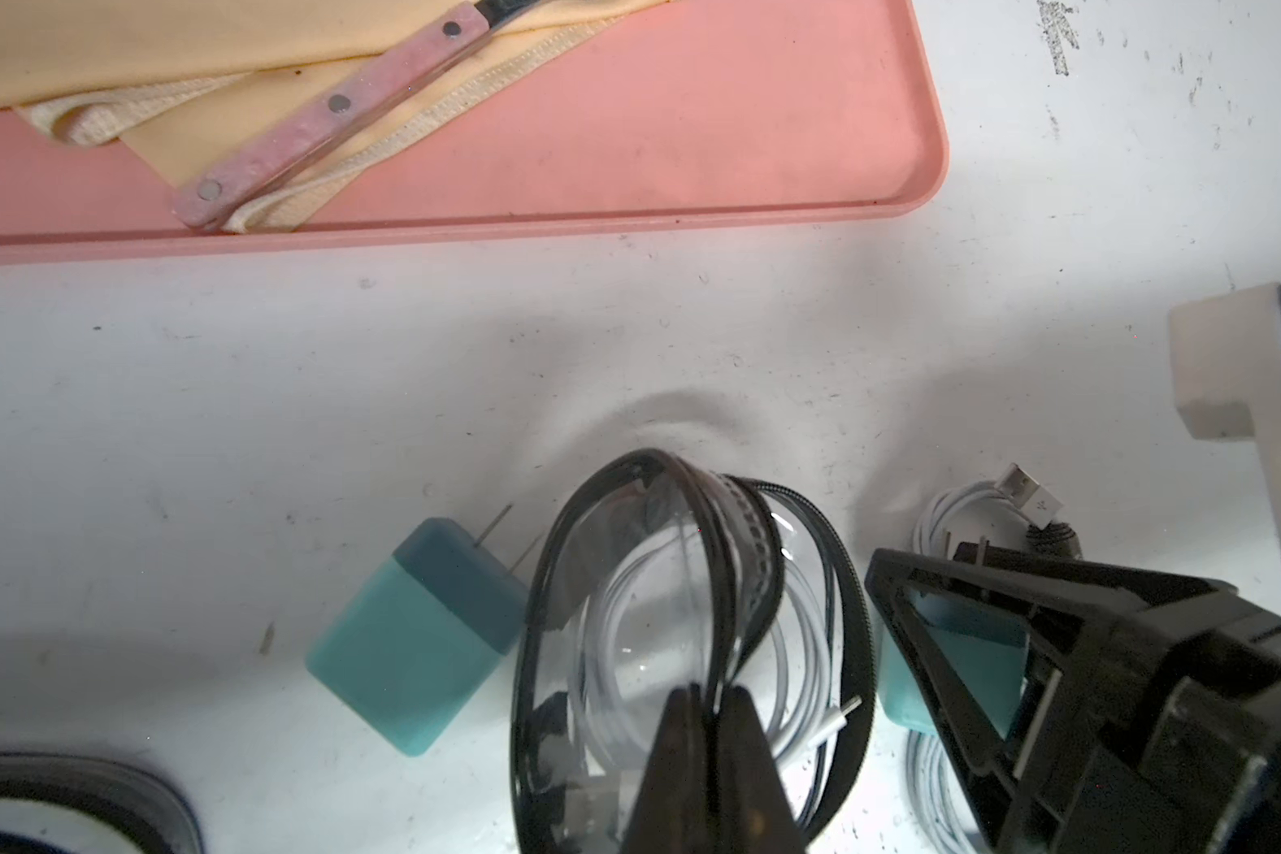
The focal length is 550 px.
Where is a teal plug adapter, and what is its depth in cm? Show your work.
Pixel: (418, 635)
Opposite edges: (366, 585), (483, 682)
Size in the image = √((483 - 366)² + (682 - 585)²) = 152 px
True size ≈ 3.9 cm
Distance = focal length · true size / size in the image = 550 · 3.9 / 152 = 14.1 cm
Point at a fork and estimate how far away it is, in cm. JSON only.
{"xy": [400, 68], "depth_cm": 18.7}
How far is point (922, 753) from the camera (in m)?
0.196
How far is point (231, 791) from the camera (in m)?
0.150
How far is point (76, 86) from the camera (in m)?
0.162
